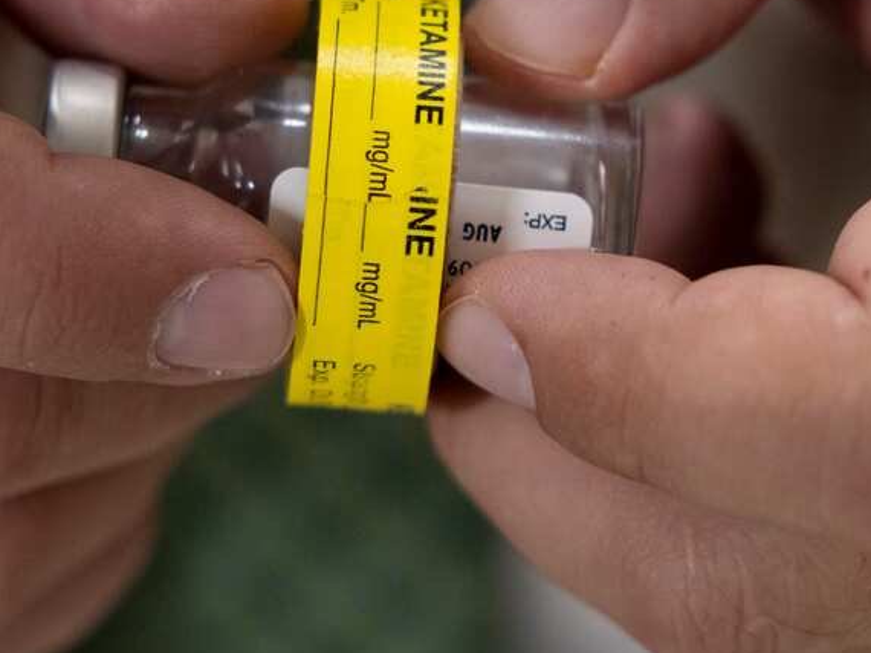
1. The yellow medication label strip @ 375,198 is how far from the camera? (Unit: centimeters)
16.2
